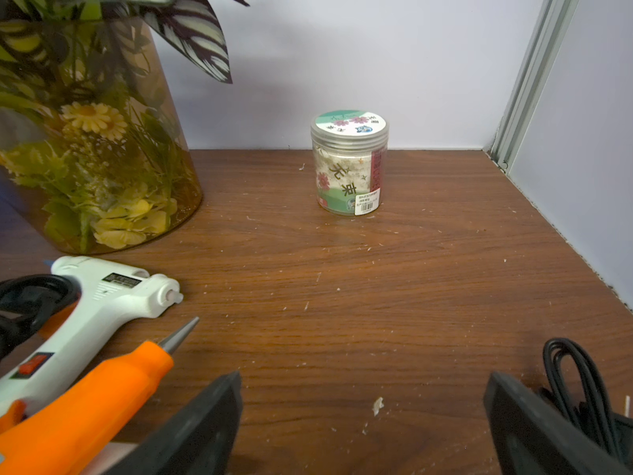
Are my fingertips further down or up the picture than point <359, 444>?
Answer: up
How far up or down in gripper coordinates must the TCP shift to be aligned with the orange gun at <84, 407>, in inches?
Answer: down 1.1 in
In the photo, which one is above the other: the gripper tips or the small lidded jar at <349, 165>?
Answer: the small lidded jar at <349, 165>
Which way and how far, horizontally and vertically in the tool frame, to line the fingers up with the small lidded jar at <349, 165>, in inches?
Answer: left 0.5 in, up 1.1 in
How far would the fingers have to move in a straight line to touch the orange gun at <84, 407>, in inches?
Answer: 5.1 in
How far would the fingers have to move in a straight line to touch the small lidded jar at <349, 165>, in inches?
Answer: 8.7 in
